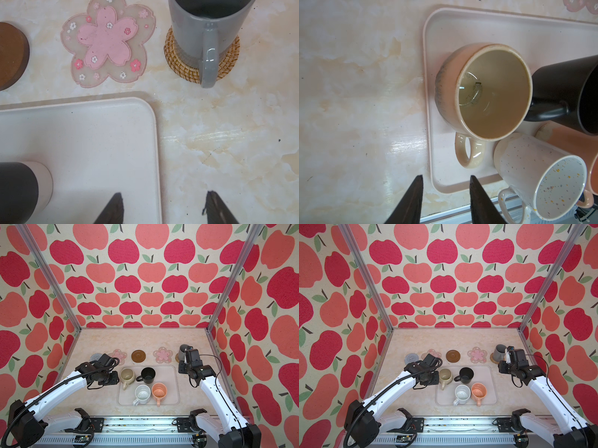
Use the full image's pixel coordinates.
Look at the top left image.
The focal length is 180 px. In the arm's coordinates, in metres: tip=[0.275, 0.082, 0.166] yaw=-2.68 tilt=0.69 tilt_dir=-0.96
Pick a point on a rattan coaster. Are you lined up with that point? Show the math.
Rattan coaster: pixel (176, 60)
Going straight down, the gripper lands at: (176, 164)
Error right in the image ≈ 0.003 m
Error up in the image ≈ 0.136 m
Image right, in the arm's axes = (cos(yaw), sin(yaw)) = (cos(-2.68), sin(-2.68)) = (-0.895, -0.445)
Image up, in the arm's axes = (-sin(yaw), cos(yaw)) = (0.445, -0.895)
Move = error right · image right + error up · image up = 0.003 · (-0.895, -0.445) + 0.136 · (0.445, -0.895) = (0.058, -0.123) m
Target = tip + move = (0.275, 0.082) + (0.058, -0.123) = (0.333, -0.041) m
Distance to move = √(0.058² + (-0.123)²) = 0.136 m
Lined up (within 0.02 m)? 0.136 ≥ 0.02, so no
